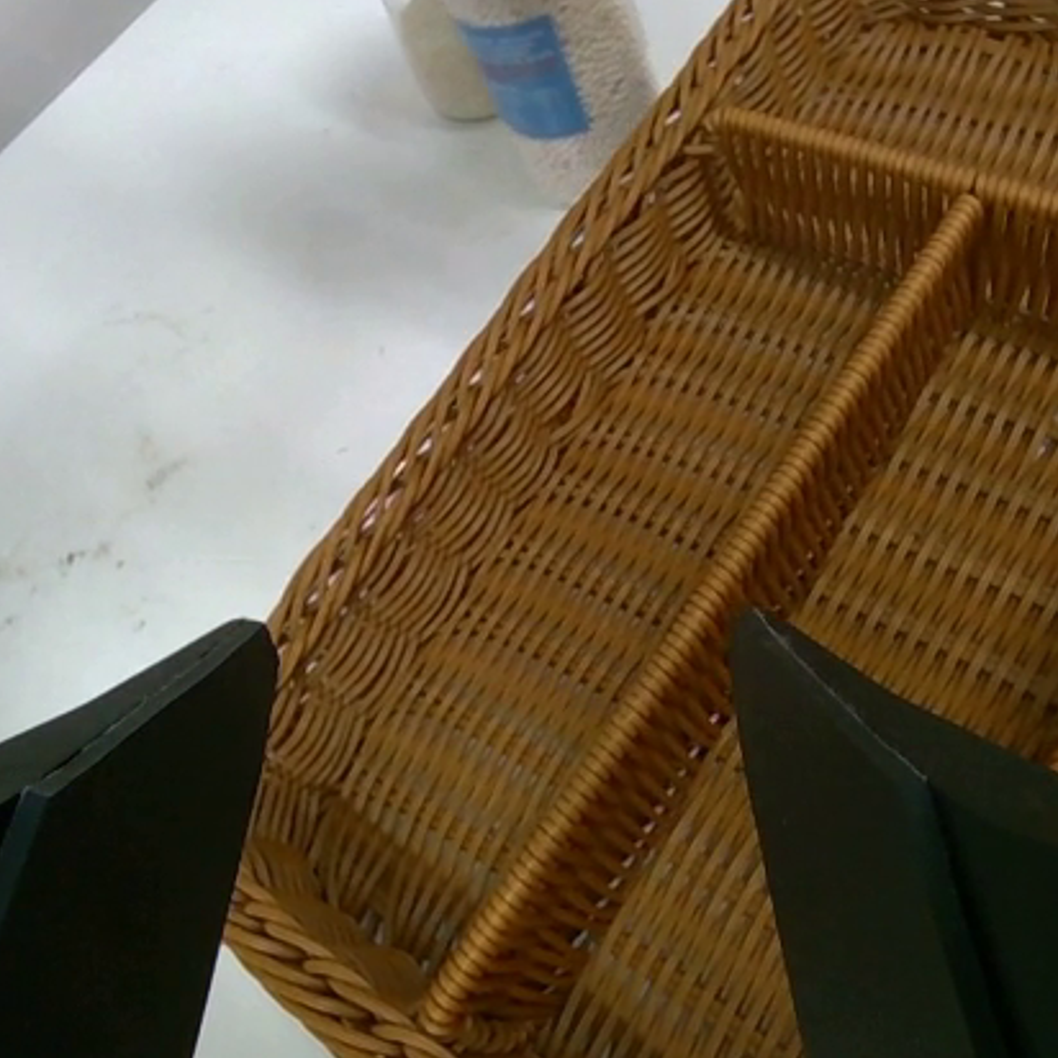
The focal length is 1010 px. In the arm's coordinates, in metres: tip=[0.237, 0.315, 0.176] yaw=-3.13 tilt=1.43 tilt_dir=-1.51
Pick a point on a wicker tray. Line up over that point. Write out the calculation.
Wicker tray: pixel (925, 345)
Going straight down, the gripper lands at: (697, 850)
Gap right in the image ≈ 0.083 m
Gap up in the image ≈ 0.124 m
Image right, in the arm's axes = (cos(yaw), sin(yaw)) = (cos(-3.13), sin(-3.13)) = (-1.000, -0.012)
Image up, in the arm's axes = (-sin(yaw), cos(yaw)) = (0.012, -1.000)
Move = gap right × image right + gap up × image up = 0.083 × (-1.000, -0.012) + 0.124 × (0.012, -1.000) = (-0.082, -0.125) m
Target = tip + move = (0.237, 0.315) + (-0.082, -0.125) = (0.155, 0.190) m
Distance to move = √((-0.082)² + (-0.125)²) = 0.149 m
Lined up to begin with (within 0.02 m)? 0.149 ≥ 0.02, so no
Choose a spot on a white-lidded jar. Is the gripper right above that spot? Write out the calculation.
White-lidded jar: pixel (543, 8)
Going straight down, the gripper lands at: (697, 850)
Gap right in the image ≈ -0.007 m
Gap up in the image ≈ 0.242 m
Image right, in the arm's axes = (cos(yaw), sin(yaw)) = (cos(-3.13), sin(-3.13)) = (-1.000, -0.012)
Image up, in the arm's axes = (-sin(yaw), cos(yaw)) = (0.012, -1.000)
Move = gap right × image right + gap up × image up = -0.007 × (-1.000, -0.012) + 0.242 × (0.012, -1.000) = (0.010, -0.242) m
Target = tip + move = (0.237, 0.315) + (0.010, -0.242) = (0.247, 0.073) m
Distance to move = √(0.010² + (-0.242)²) = 0.242 m
Lined up (within 0.02 m)? 0.242 ≥ 0.02, so no
